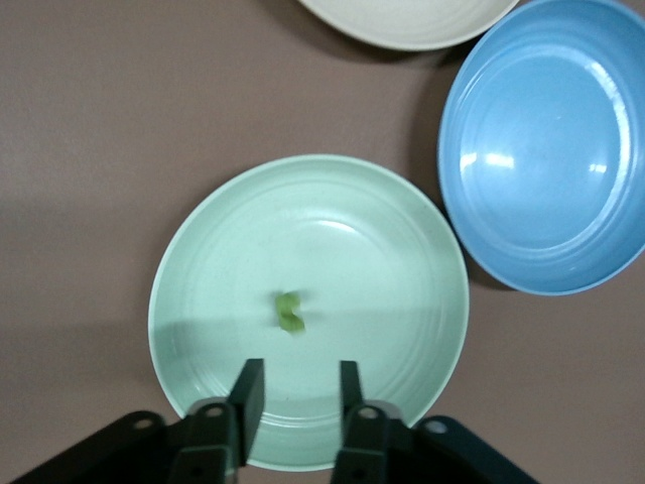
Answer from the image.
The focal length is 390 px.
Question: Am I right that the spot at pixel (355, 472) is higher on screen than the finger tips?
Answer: No.

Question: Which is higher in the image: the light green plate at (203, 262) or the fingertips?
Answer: In the image, the light green plate at (203, 262) appears higher than the fingertips.

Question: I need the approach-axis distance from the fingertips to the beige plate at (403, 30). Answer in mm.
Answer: Still 88 mm.

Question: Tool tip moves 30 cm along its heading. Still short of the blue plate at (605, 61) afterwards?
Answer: no

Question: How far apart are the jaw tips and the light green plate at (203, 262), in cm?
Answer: My estimate: 10.3 cm.

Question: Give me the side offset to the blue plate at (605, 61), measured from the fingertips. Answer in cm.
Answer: It comes to 20.1 cm to the right.

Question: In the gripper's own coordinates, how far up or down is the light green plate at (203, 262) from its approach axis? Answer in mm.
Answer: Move 47 mm up.

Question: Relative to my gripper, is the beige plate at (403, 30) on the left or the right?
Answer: Right, judging by the image.

